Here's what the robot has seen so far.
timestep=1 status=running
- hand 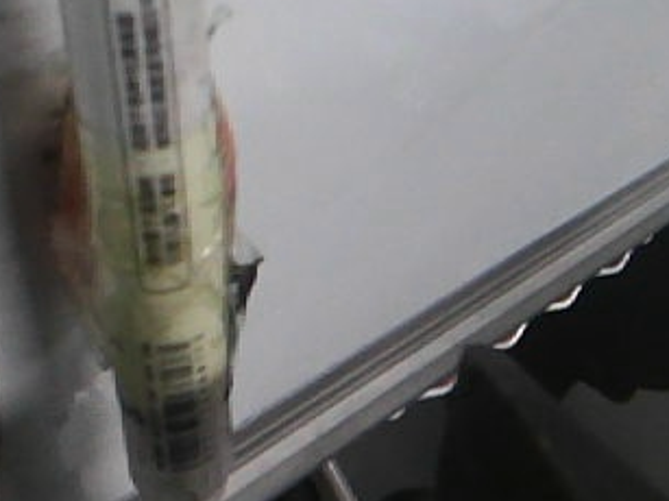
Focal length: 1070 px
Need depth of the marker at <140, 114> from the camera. 105 millimetres
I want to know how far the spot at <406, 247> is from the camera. 207 millimetres
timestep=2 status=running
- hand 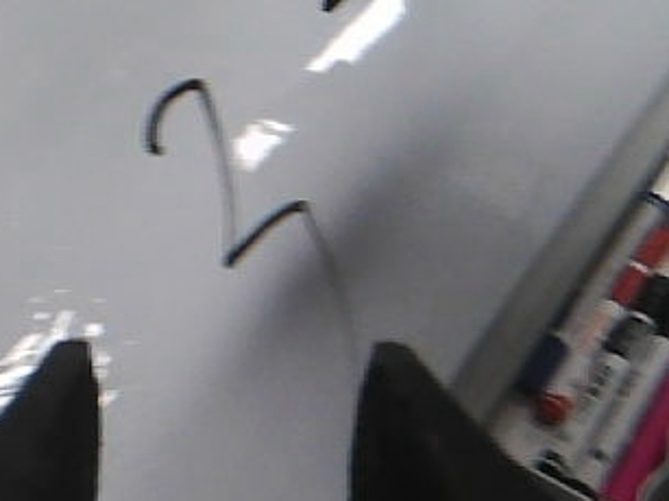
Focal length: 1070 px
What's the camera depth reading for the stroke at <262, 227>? 358 millimetres
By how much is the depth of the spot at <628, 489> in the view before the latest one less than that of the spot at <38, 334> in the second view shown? 218 millimetres
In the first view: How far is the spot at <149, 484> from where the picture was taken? 145 millimetres
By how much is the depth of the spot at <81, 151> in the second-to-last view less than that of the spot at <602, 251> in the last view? 333 millimetres
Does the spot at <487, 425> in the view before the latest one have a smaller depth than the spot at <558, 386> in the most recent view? yes
